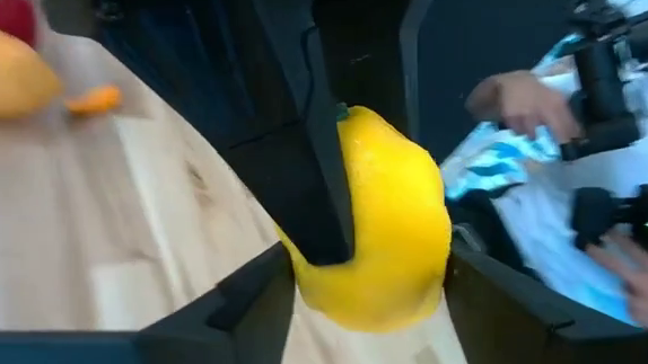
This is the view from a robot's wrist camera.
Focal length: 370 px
Input: What's the forward offset of the red tomato from the fingertips along the tool axis? Measure in mm. Just the number.
Output: 175
Input: Is the red tomato left or right of the gripper, and by how much? Measure in mm. Just the number. Use signs: + is left.
Output: 232
Input: How far away from the fingertips is the lemon at <375, 293>? Measure in mm. Just the number.
Output: 14
